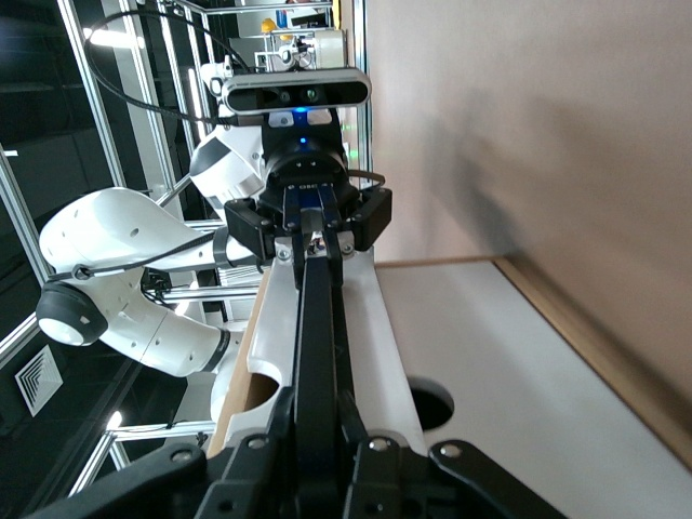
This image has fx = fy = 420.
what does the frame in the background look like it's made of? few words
Silvery metal, likely aluminum
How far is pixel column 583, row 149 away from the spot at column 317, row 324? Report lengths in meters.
0.182 m
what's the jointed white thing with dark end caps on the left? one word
Robot
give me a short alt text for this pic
Wrist camera view of a robot workcell
